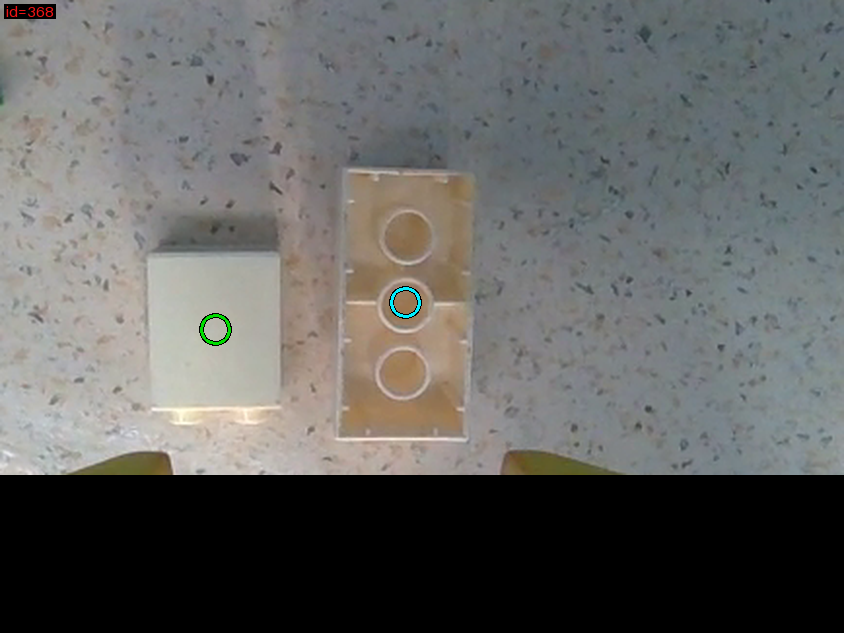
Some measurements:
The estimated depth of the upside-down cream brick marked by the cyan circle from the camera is 17.8 cm.
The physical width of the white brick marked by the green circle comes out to 3.1 cm.
